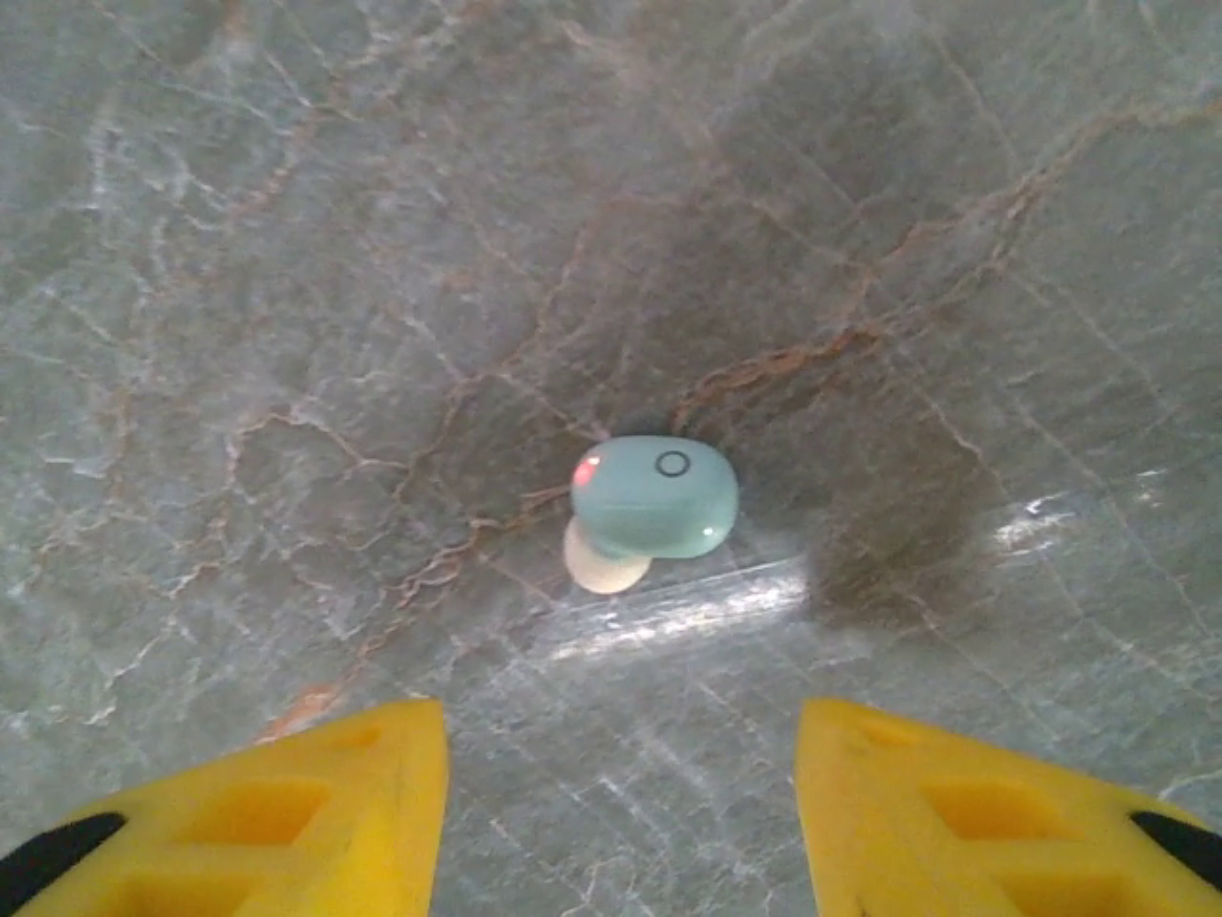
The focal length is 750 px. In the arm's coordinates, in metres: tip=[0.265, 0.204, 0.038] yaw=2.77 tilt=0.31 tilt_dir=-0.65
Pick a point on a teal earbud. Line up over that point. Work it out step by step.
Teal earbud: pixel (652, 495)
Spot straight below the gripper: (665, 632)
Gap right in the image ≈ 0.001 m
Gap up in the image ≈ 0.028 m
Image right, in the arm's axes = (cos(yaw), sin(yaw)) = (cos(2.77), sin(2.77)) = (-0.932, 0.363)
Image up, in the arm's axes = (-sin(yaw), cos(yaw)) = (-0.363, -0.932)
Move = gap right × image right + gap up × image up = 0.001 × (-0.932, 0.363) + 0.028 × (-0.363, -0.932) = (-0.011, -0.026) m
Target = tip + move = (0.265, 0.204) + (-0.011, -0.026) = (0.254, 0.178) m
Distance to move = √((-0.011)² + (-0.026)²) = 0.028 m
Lined up before the move (within 0.02 m)? 0.028 ≥ 0.02, so no
